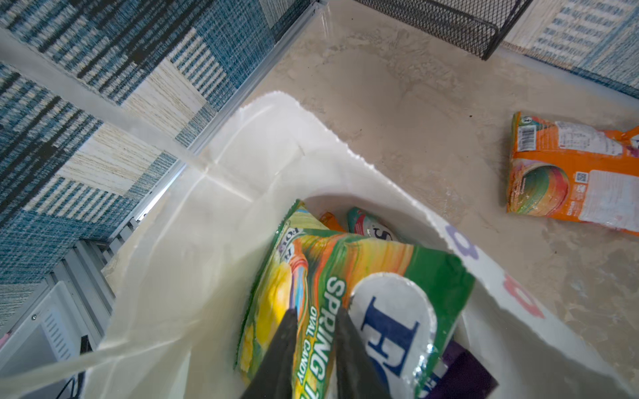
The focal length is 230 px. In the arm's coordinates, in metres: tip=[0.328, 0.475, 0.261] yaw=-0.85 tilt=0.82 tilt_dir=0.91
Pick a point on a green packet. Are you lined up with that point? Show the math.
Green packet: at (380, 255)
Going straight down, the gripper lands at: (319, 319)
Offset right in the image ≈ 0.030 m
Offset up in the image ≈ 0.027 m
Image right, in the arm's axes = (cos(yaw), sin(yaw)) = (cos(-0.85), sin(-0.85)) = (0.660, -0.751)
Image up, in the arm's axes = (-sin(yaw), cos(yaw)) = (0.751, 0.660)
Move = offset right * image right + offset up * image up = 0.030 * (0.660, -0.751) + 0.027 * (0.751, 0.660) = (0.040, -0.005) m
Target = tip + move = (0.328, 0.475) + (0.040, -0.005) = (0.368, 0.470) m
Length of the move = sqrt(0.040^2 + (-0.005)^2) = 0.040 m
Lined up (within 0.02 m)? 0.040 >= 0.02, so no
